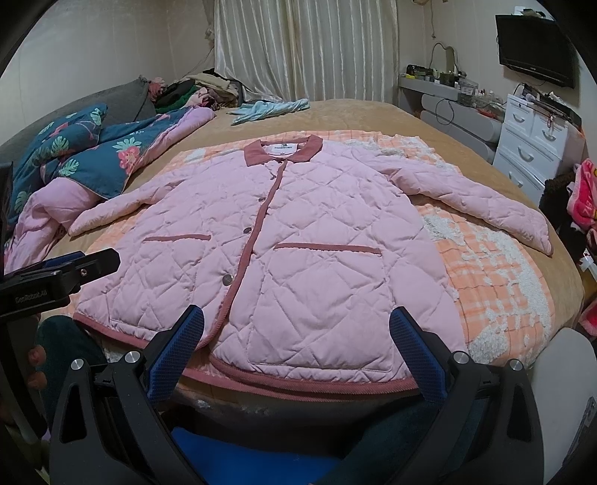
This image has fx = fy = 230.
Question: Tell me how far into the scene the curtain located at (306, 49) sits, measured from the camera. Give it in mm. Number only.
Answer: 1956

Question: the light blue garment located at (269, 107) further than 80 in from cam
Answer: Nope.

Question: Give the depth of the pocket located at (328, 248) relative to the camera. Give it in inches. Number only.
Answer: 11.7

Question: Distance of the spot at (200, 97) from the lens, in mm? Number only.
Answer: 1701

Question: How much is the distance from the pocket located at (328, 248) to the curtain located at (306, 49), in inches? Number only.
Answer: 112.0

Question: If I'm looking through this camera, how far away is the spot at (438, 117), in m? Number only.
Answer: 1.542

